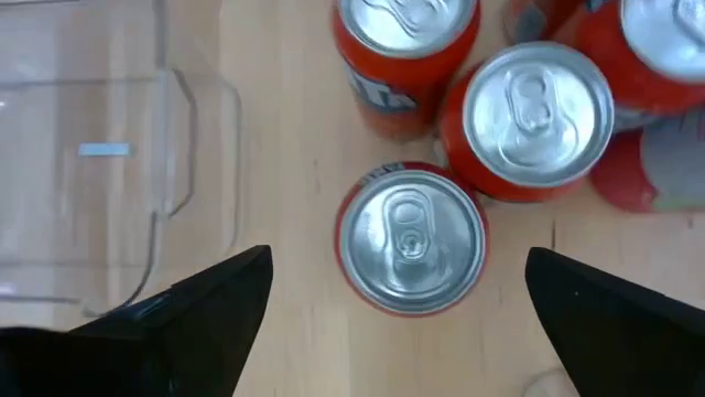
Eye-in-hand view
**Could a parallel gripper set to 3 cm close around the red-and-white Spindrift can at (410,220)?**
no

**The red can at (404,40) — depth (cm)? Leave out the unit.**
14.1

**At what distance from the camera does the red-and-white Spindrift can at (410,220) appear (cm)? Leave out the unit.**
13.5

